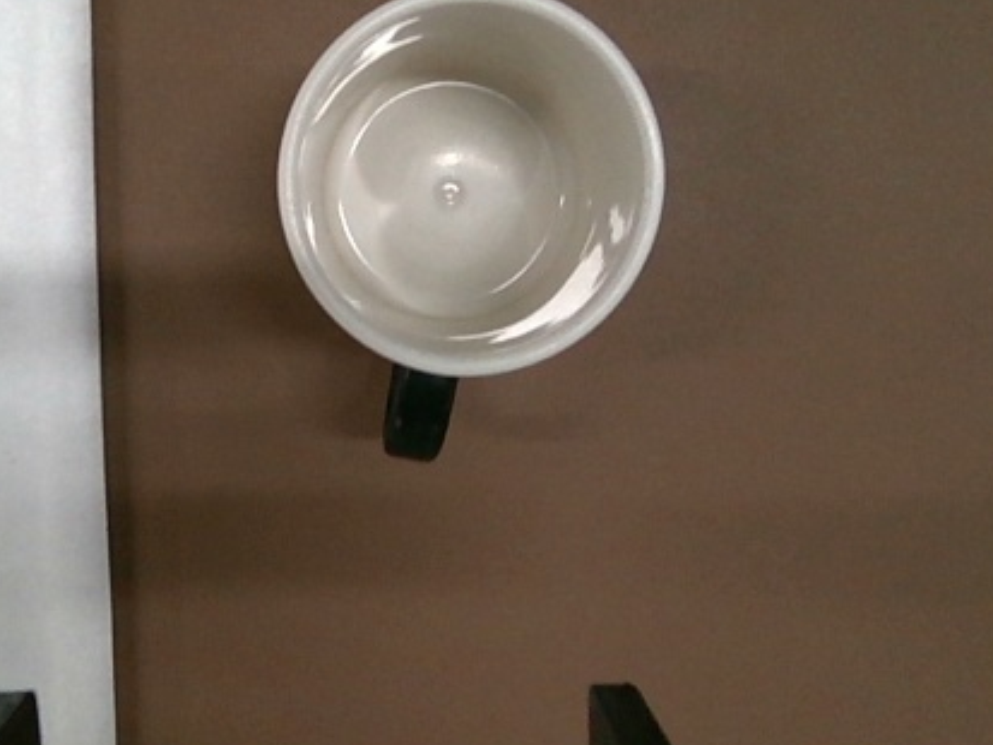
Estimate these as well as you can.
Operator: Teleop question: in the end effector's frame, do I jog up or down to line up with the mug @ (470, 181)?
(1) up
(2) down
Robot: 1
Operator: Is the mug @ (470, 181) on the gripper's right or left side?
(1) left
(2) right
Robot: 2
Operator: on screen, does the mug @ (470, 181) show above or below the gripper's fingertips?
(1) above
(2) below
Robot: 1
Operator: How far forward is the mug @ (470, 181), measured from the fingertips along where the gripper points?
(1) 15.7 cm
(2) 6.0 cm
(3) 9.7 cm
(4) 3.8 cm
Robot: 1
